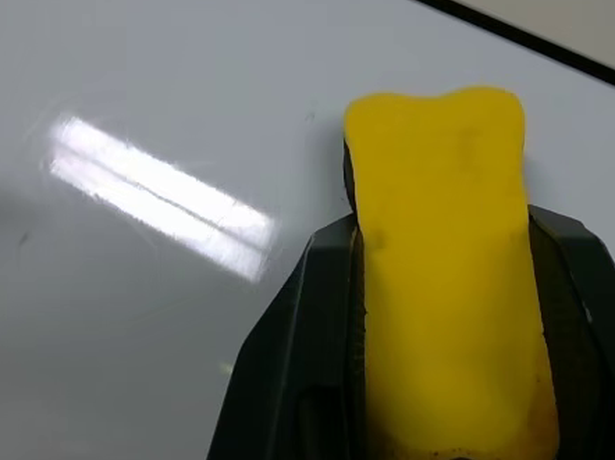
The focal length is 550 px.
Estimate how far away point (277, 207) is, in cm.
11.4
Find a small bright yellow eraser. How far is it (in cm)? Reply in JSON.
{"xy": [459, 389], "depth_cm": 8.4}
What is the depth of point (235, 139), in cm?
11.8
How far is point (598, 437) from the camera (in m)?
0.066
